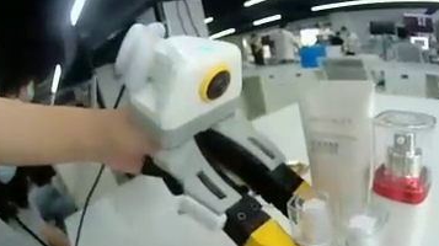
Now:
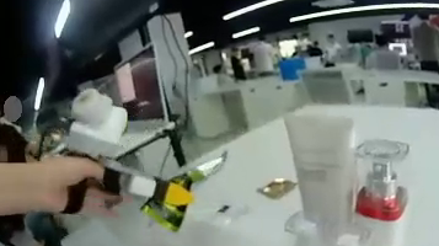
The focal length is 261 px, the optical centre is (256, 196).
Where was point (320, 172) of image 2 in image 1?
[333, 144]
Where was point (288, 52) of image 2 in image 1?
[309, 41]
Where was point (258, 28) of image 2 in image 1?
[280, 16]
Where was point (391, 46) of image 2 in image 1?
[413, 39]
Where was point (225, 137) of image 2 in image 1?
hidden
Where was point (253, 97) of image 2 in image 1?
[272, 83]
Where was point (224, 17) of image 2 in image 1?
[245, 4]
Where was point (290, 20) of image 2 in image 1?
[312, 9]
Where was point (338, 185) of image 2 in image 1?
[354, 159]
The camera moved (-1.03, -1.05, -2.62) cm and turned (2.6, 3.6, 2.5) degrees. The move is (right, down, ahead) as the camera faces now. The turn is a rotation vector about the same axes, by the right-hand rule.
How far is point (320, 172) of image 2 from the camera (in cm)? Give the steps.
In image 1: (333, 144)
Lens distortion: small
With the camera's turn undone = (333, 144) rotated by (-2.6, -3.6, -2.5) degrees = (313, 154)
Disparity in y = 154 - 172 = -18 px
Pixels from centre = 154 - 196 = -42 px
Depth = (focal length · move down - pixels from centre · move ahead) / disparity = (261 · (-1.05) - (-42) · (-2.62)) / (-18) = (-274.05 - 110.04) / (-18) = -384.09 / (-18) = 21.3 cm
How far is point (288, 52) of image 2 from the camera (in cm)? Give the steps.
In image 1: (309, 41)
Lens distortion: too large to triangulate
Estimated depth ≈ 458.2 cm
